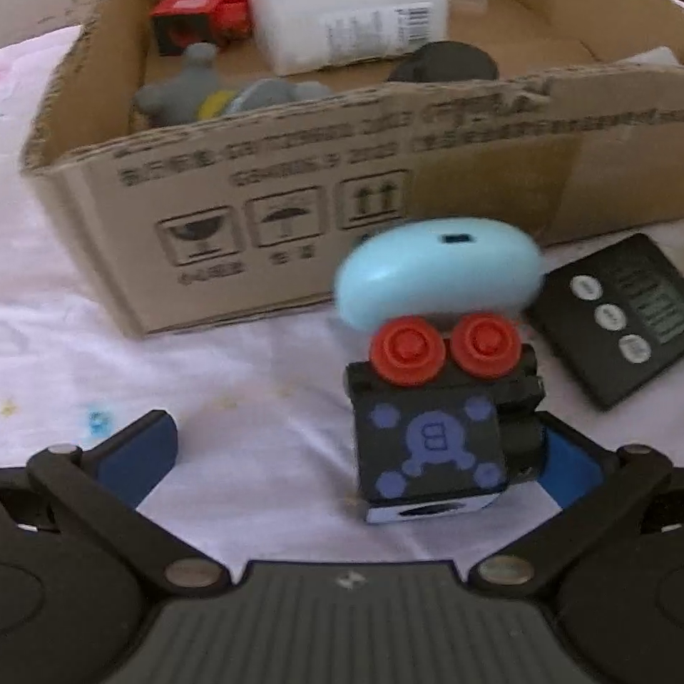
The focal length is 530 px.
What is the longest dimension of the light blue case, in centimetres?
5.8 cm
Jaw opening for the light blue case, in centimetres?
2.5 cm
Which of these is closer to the viewer: the cardboard box at column 215, row 221 or the white bottle?
the cardboard box
